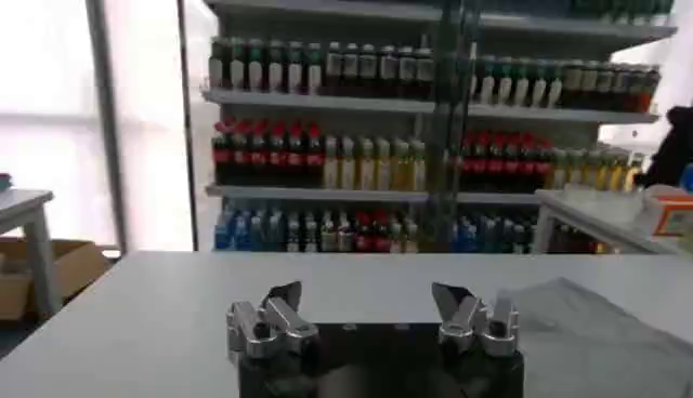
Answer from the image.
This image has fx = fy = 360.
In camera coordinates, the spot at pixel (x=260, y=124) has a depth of 146.9 cm.
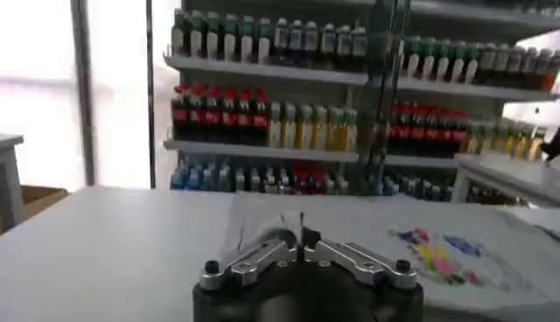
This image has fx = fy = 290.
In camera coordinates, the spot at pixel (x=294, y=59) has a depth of 131.5 cm.
